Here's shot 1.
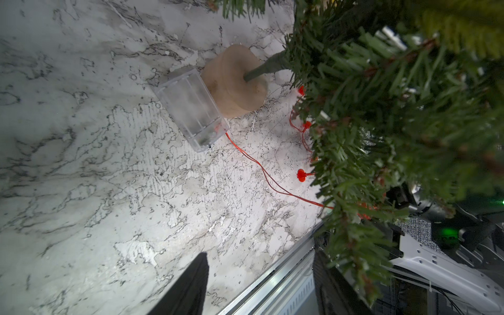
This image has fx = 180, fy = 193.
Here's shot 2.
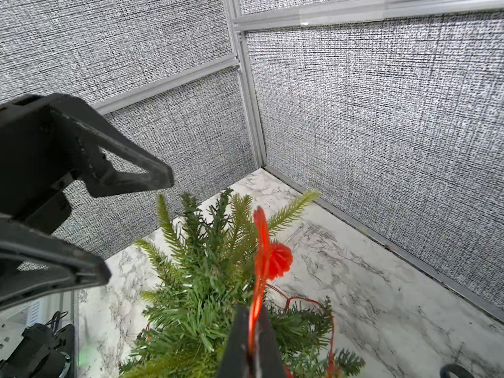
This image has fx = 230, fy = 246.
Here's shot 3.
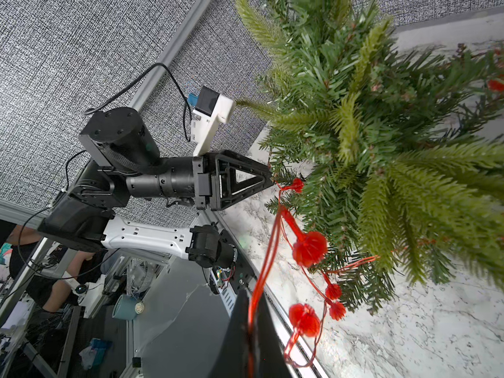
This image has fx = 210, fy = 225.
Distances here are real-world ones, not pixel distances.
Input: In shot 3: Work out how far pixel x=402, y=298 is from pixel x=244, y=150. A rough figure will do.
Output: 691 millimeters
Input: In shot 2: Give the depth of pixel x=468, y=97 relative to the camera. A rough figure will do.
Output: 342 millimeters
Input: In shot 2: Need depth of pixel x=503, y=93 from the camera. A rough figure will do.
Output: 310 millimeters
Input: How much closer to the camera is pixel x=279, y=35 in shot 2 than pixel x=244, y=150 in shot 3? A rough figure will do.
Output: 280 millimeters
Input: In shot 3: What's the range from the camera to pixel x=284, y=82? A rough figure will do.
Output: 224 millimeters
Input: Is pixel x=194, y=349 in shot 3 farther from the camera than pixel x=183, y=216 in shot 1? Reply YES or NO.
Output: YES
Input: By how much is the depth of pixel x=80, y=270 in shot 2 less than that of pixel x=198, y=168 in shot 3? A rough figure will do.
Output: 170 millimeters
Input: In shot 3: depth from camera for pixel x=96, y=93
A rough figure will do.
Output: 609 millimeters
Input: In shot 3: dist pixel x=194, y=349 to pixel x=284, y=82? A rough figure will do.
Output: 655 millimeters
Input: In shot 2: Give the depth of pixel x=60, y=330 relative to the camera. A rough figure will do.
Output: 584 millimeters
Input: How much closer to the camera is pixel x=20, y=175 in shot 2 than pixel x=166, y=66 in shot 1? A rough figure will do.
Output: 67 millimeters
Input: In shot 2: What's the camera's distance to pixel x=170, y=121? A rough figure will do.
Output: 748 millimeters
